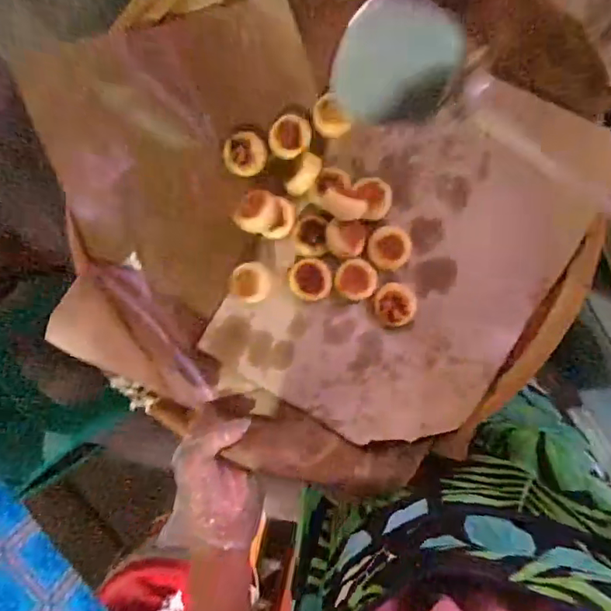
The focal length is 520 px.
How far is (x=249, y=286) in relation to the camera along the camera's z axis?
0.51 m

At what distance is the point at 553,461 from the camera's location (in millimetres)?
466

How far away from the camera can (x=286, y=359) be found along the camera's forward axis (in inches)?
20.18

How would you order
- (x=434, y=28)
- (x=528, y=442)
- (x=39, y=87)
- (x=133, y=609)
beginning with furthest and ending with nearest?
(x=133, y=609)
(x=528, y=442)
(x=39, y=87)
(x=434, y=28)

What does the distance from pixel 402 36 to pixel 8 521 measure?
0.76 metres

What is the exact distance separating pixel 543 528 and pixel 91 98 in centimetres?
51.6

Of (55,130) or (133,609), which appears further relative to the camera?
(133,609)

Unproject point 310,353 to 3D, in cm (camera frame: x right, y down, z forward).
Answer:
(0.5, 4.8, 51.3)

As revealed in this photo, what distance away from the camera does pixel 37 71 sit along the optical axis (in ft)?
1.43

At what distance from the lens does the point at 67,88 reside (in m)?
0.45

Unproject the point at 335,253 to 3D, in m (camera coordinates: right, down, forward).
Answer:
(0.028, -0.050, 0.494)

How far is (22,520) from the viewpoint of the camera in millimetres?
724

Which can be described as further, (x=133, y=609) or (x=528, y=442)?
(x=133, y=609)

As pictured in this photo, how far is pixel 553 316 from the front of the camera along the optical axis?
46.9 centimetres

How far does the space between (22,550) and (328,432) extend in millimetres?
480

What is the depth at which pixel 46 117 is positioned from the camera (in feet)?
1.49

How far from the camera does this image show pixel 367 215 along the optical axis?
48.9 centimetres

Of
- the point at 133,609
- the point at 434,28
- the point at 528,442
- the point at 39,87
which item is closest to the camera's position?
the point at 434,28

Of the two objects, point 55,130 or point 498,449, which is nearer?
point 55,130

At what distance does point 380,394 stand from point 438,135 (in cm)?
25.3

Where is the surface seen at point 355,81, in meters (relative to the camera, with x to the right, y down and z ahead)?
(0.039, -0.175, 0.402)

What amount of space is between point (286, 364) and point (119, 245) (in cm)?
20.1

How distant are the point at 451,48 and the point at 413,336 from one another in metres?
0.26
